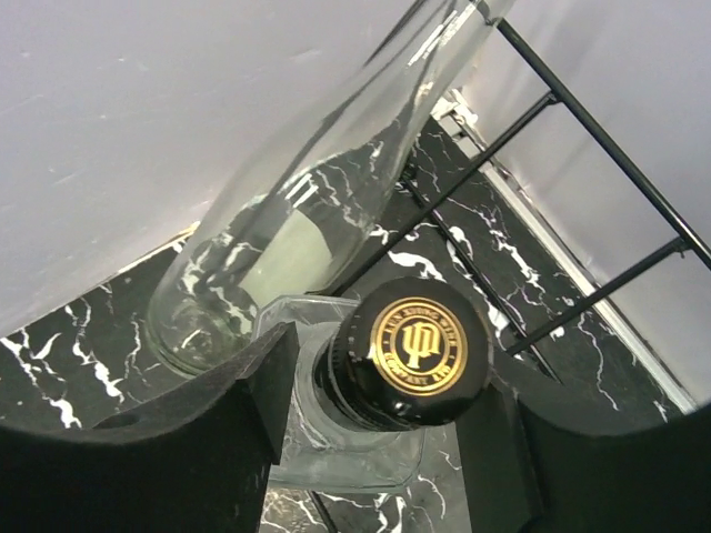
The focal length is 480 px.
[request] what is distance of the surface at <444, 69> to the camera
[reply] 9.2 inches
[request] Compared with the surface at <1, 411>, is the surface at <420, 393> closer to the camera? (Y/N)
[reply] Y
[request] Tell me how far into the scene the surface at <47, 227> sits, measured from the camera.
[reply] 12.7 inches
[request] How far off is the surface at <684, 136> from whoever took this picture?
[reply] 11.2 inches
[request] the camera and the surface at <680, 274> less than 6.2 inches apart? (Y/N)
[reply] N
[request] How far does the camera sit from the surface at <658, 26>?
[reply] 10.6 inches
